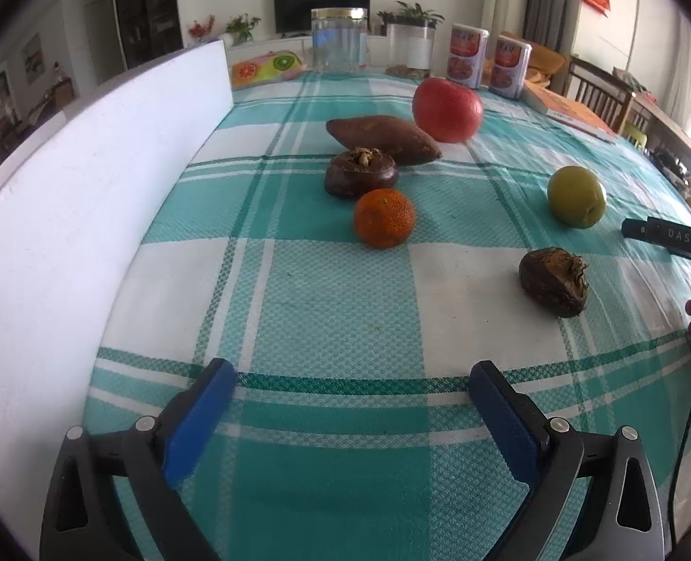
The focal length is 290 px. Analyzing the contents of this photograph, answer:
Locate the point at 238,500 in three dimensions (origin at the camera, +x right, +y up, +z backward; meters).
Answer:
(-0.040, -0.082, -0.080)

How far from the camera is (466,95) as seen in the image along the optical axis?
201 millimetres

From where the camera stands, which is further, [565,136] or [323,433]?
[565,136]

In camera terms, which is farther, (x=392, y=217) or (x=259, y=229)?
(x=259, y=229)

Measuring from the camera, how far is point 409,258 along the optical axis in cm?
14.9

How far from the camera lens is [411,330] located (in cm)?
12.4

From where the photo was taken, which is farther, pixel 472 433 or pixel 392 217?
pixel 392 217

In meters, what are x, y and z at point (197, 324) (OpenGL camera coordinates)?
(-0.071, -0.021, -0.125)

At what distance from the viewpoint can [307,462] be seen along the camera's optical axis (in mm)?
91

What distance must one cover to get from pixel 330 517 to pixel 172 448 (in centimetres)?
6.0

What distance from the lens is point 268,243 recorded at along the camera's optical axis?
15.6cm

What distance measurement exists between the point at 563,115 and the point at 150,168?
57.6 cm

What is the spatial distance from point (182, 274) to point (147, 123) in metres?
0.117

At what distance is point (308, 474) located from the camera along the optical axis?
0.088 metres

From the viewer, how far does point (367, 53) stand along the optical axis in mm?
377

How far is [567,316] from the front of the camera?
0.369ft

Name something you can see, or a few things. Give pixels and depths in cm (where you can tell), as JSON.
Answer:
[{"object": "wrinkled brown fruit", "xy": [553, 281], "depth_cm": 11.2}, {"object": "smooth green apple", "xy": [575, 197], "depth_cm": 14.9}, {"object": "woven teal-checked cloth", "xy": [335, 309], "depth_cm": 13.2}, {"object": "white box wall", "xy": [73, 215]}]

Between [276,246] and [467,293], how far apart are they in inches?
4.04
